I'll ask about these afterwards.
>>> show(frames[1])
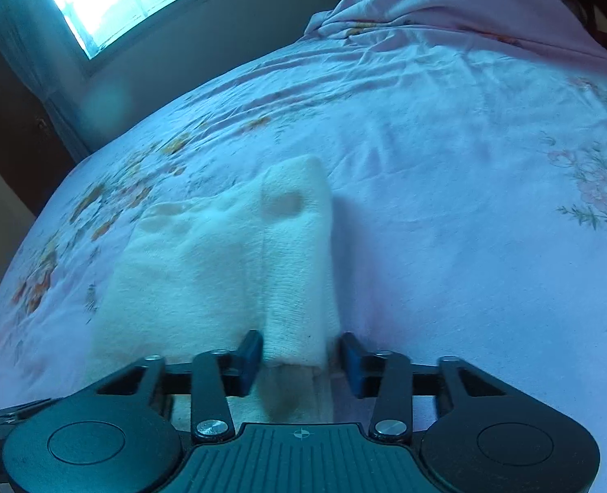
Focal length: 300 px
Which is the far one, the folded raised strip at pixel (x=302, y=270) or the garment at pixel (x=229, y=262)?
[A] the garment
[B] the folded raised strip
A

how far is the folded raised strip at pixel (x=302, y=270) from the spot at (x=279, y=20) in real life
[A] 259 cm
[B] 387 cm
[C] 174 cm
C

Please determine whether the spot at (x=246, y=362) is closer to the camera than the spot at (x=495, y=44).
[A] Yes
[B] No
A

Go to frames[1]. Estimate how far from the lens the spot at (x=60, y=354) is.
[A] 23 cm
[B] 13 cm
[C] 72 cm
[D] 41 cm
A

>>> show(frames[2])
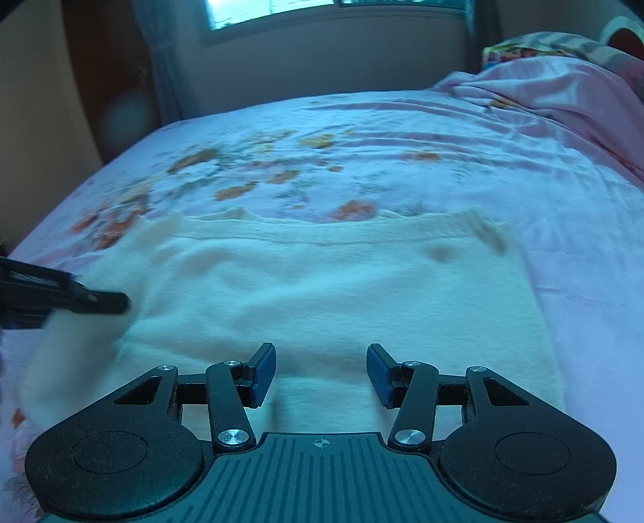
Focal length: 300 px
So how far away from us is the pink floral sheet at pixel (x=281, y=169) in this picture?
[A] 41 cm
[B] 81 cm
A

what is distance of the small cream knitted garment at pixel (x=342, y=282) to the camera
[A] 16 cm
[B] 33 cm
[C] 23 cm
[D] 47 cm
C

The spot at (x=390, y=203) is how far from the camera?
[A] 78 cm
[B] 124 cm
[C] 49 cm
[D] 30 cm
D

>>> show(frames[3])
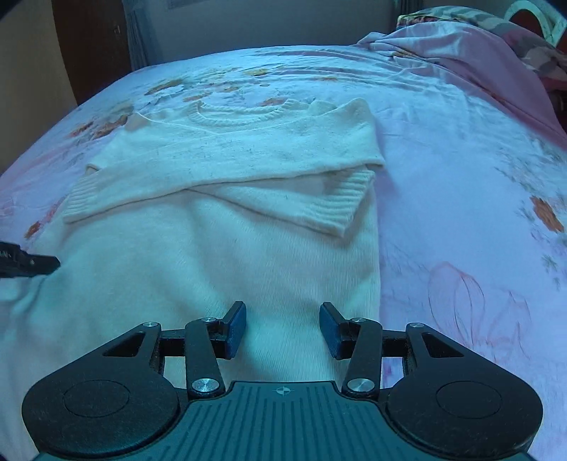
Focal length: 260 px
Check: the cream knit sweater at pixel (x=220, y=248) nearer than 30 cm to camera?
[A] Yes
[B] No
A

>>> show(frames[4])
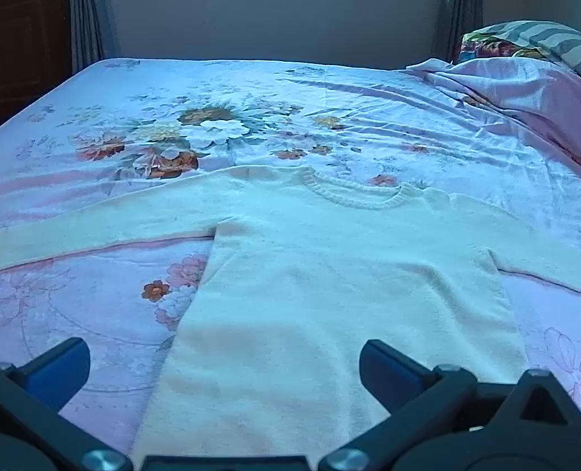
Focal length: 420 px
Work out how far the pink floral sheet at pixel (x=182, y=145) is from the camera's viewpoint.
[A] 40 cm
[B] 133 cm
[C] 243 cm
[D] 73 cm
D

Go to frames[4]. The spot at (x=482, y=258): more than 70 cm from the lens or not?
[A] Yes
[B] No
B

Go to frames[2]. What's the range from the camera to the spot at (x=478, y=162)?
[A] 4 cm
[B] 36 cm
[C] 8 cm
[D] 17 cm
B

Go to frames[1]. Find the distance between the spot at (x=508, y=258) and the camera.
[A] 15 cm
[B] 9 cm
A

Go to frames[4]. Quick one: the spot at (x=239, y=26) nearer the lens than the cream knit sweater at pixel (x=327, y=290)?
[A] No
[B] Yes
A

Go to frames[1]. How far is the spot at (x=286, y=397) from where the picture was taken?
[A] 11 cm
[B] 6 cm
A

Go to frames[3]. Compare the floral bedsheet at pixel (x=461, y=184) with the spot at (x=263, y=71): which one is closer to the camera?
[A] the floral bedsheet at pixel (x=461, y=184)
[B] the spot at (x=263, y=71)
A

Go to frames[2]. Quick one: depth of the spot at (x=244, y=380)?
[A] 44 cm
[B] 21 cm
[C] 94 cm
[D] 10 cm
D

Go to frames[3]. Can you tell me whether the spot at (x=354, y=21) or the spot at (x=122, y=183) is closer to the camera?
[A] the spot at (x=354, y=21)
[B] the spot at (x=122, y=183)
B

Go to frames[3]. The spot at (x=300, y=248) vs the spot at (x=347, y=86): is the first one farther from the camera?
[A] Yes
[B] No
B

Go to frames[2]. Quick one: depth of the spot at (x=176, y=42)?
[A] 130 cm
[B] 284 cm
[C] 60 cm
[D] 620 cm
A

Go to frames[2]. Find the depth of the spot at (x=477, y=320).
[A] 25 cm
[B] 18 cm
B

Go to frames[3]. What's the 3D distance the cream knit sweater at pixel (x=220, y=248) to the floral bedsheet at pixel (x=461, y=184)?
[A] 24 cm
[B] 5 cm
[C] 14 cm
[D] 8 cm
A

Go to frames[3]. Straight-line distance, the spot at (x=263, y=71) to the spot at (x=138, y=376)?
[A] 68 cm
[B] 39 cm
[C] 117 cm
A

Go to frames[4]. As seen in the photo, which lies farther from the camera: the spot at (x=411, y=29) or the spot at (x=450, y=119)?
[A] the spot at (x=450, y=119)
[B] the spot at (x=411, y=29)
B

